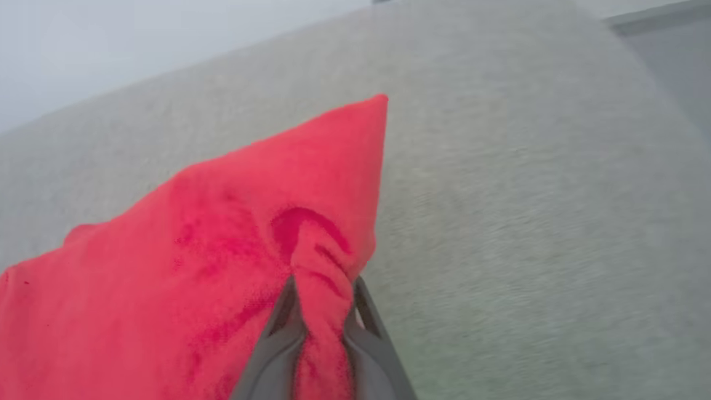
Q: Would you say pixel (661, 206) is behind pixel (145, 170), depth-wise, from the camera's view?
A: nope
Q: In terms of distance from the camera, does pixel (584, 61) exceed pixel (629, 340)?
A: yep
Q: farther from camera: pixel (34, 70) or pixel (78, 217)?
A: pixel (34, 70)
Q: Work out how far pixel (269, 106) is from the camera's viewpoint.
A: 26.1 centimeters
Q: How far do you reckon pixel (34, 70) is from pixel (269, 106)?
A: 40.8 centimeters
